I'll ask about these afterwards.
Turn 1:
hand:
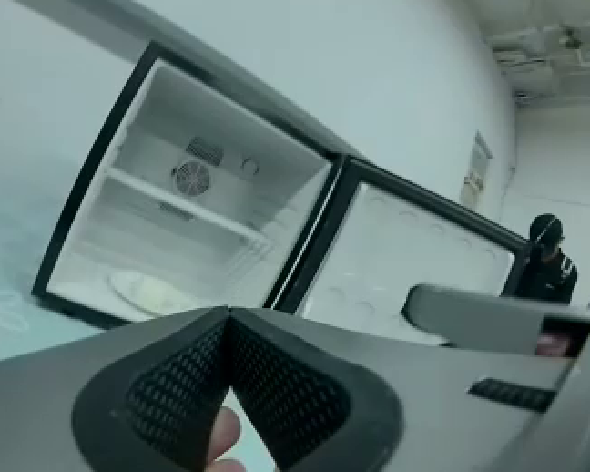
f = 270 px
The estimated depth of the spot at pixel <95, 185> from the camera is 0.321 m.
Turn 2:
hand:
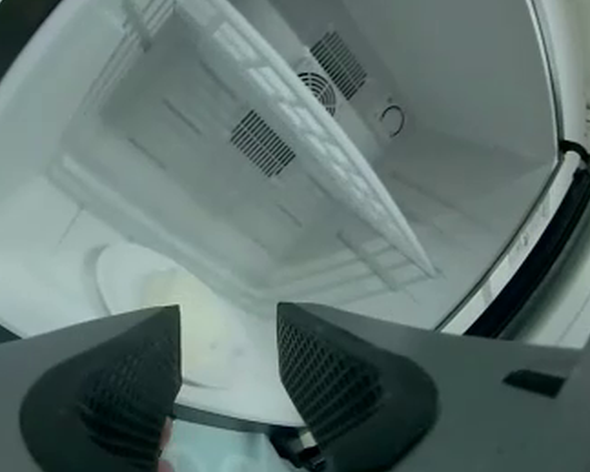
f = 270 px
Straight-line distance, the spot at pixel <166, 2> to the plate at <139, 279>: 0.215 m.
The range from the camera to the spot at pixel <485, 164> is 0.314 m.
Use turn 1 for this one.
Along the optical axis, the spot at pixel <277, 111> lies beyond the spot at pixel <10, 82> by 0.578 m.
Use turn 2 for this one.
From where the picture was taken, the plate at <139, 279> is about 0.213 m away.
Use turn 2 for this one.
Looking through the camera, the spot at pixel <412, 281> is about 0.315 m away.
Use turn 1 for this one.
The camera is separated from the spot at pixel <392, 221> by 0.499 m.
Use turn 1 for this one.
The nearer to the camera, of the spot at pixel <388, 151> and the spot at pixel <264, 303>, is the spot at pixel <264, 303>.
